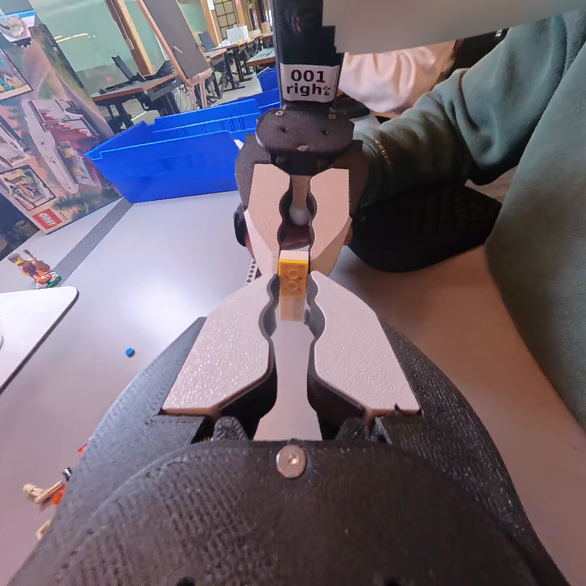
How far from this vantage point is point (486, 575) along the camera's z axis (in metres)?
0.037

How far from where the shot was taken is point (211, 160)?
0.429 meters

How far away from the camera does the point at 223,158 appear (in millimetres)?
426

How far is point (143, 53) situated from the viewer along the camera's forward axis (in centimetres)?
395.3

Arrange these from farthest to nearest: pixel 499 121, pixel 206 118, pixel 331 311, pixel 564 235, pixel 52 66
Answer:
pixel 206 118, pixel 52 66, pixel 499 121, pixel 564 235, pixel 331 311

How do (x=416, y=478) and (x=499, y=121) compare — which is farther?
(x=499, y=121)

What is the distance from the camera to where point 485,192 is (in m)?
0.323

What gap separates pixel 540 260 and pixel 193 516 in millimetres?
248

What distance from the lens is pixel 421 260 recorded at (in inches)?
10.16

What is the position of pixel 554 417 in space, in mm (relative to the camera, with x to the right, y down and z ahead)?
(172, 82, 162)

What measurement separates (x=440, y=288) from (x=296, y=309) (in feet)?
0.568

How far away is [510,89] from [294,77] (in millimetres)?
216

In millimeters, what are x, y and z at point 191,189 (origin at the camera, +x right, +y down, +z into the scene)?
(-198, -204, 482)

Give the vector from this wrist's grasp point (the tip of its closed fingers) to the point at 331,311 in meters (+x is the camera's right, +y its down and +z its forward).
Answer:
(0.016, 0.016, -0.046)

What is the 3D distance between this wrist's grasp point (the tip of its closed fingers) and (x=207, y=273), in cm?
21.1

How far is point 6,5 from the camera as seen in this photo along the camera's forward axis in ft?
7.509

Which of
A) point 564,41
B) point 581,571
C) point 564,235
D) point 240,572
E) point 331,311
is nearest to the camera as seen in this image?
point 240,572

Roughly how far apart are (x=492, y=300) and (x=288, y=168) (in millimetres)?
217

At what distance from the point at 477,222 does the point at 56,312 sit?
518 millimetres

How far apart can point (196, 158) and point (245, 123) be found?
20.4 cm

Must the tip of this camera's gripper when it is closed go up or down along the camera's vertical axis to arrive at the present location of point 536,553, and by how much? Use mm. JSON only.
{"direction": "down", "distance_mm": 54}

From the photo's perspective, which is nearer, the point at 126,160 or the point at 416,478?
the point at 416,478

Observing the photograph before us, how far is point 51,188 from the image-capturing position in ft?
1.523

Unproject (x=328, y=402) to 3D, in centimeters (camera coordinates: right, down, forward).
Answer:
(1.0, 3.1, 7.0)

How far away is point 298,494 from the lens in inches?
1.78

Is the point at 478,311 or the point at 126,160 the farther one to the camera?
the point at 126,160

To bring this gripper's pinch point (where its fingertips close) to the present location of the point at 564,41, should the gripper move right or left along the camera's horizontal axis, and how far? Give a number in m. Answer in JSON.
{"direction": "right", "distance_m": 0.213}
